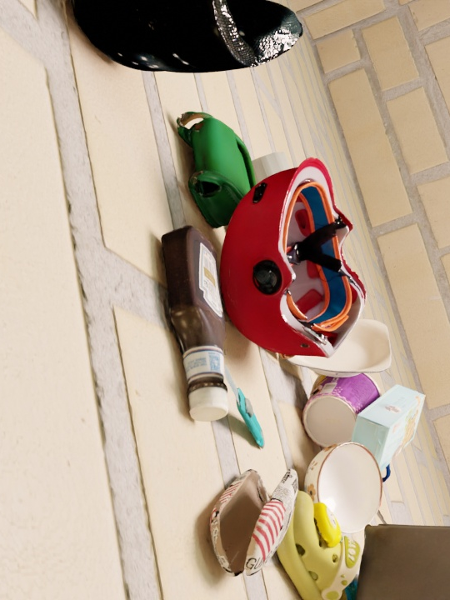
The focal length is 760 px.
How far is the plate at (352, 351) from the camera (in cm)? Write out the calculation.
Edges: (286, 357), (390, 344)
Physical size ~ 15.8 cm
Apparent size = sqrt((390 - 286)**2 + (357 - 344)**2) = 105 px
Distance from the camera = focal length * physical size / apparent size = 760 * 15.8 / 105 = 114.4 cm
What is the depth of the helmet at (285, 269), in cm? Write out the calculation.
Edges: (306, 158), (305, 356)
Physical size ~ 24.0 cm
Apparent size = sqrt((306 - 305)**2 + (356 - 158)**2) = 198 px
Distance from the camera = focal length * physical size / apparent size = 760 * 24.0 / 198 = 92.1 cm
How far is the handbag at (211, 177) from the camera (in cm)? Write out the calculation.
Edges: (202, 112), (225, 226)
Physical size ~ 14.9 cm
Apparent size = sqrt((225 - 202)**2 + (226 - 112)**2) = 116 px
Distance from the camera = focal length * physical size / apparent size = 760 * 14.9 / 116 = 97.6 cm
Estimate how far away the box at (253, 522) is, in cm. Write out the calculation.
Edges: (252, 469), (252, 575)
Physical size ~ 9.8 cm
Apparent size = 575 - 469 = 106 px
Distance from the camera = focal length * physical size / apparent size = 760 * 9.8 / 106 = 70.3 cm
